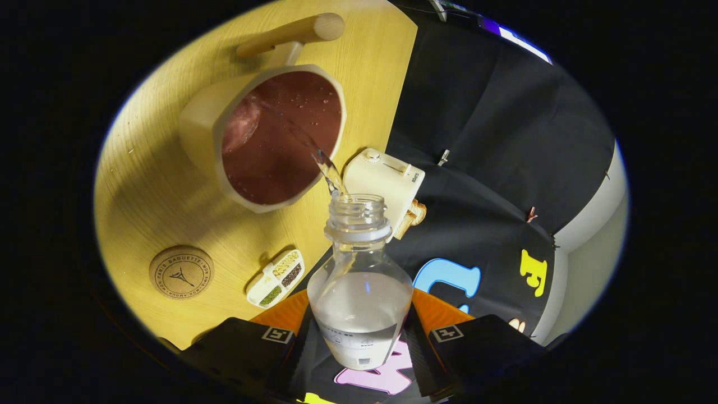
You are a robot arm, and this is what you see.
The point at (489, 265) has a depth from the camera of 0.669 m.
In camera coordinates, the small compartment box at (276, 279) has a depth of 0.284 m.
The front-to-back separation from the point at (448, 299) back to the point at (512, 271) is 0.092 m.
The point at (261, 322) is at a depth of 0.071 m.
